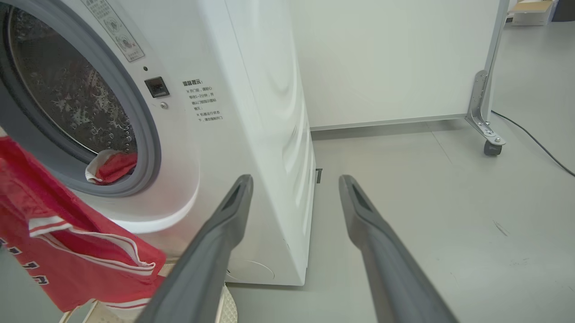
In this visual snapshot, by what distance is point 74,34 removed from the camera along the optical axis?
19.7 centimetres

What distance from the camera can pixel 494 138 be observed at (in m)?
0.593

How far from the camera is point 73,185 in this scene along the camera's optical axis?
34.0 centimetres

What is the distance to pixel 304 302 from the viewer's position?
414 mm

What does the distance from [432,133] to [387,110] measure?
0.187 meters

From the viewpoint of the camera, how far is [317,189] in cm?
65.9

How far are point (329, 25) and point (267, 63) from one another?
42.9 centimetres

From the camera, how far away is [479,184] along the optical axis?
54.5 cm

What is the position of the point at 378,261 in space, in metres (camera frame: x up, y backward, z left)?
(-0.028, -0.062, -0.026)

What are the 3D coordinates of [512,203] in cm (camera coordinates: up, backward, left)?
(-9.6, -48.0, -51.6)

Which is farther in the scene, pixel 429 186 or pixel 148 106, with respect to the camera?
pixel 429 186

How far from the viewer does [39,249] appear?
230 millimetres

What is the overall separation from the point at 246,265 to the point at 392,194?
1.359 feet

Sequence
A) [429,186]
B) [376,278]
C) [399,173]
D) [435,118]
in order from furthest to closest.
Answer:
[435,118]
[399,173]
[429,186]
[376,278]

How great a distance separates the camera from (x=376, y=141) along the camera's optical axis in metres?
0.789

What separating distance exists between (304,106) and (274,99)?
0.876ft

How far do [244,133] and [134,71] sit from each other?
0.405ft

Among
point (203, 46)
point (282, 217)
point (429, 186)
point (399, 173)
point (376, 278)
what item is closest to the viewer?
point (376, 278)

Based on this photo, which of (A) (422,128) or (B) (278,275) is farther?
(A) (422,128)

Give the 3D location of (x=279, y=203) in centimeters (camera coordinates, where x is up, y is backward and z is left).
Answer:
(-5.9, -30.5, 0.9)

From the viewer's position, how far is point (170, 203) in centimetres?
33.2

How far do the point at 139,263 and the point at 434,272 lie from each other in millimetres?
486

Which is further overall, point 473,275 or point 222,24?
point 473,275
